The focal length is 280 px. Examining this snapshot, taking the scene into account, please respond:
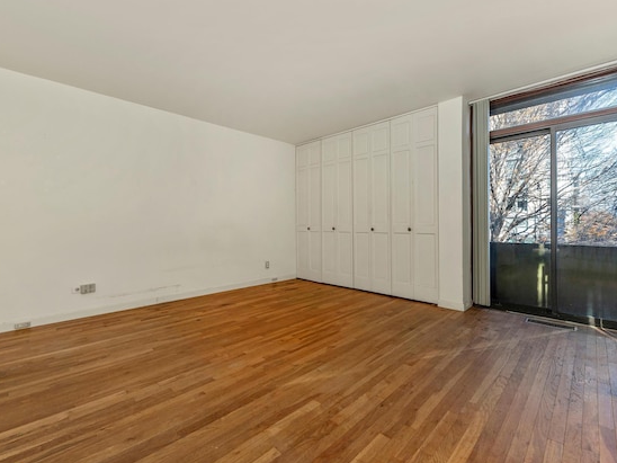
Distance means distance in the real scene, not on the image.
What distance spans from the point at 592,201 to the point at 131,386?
189 inches

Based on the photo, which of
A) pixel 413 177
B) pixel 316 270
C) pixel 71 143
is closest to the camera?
pixel 71 143

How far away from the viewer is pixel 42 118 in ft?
10.1

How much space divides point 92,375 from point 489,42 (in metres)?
4.32

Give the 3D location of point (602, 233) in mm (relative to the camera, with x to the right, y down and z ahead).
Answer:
(3197, 15, 3284)

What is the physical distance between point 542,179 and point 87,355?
525 cm

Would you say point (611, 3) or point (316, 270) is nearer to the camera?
point (611, 3)

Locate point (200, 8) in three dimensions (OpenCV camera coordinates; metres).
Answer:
(-0.82, -1.69, 2.06)

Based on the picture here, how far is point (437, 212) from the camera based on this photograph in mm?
4036

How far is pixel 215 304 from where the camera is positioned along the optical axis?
4.05 meters

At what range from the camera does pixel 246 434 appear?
1.56 m

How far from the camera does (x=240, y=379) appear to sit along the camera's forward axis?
210 cm

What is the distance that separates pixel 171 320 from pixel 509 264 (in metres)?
4.36

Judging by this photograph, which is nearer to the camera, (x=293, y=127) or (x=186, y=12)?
(x=186, y=12)

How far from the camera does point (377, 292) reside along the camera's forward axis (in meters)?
4.72

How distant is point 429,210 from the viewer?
4.12 meters

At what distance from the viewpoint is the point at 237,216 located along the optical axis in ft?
16.5

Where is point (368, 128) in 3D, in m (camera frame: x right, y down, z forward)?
(0.99, -1.72, 4.75)

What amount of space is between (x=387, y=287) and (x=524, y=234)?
1899 millimetres

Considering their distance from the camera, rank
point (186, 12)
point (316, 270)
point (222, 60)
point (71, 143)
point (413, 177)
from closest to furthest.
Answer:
point (186, 12), point (222, 60), point (71, 143), point (413, 177), point (316, 270)

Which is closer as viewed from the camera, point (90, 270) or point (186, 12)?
point (186, 12)

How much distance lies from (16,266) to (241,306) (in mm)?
2560

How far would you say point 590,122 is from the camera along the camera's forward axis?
3.28 m
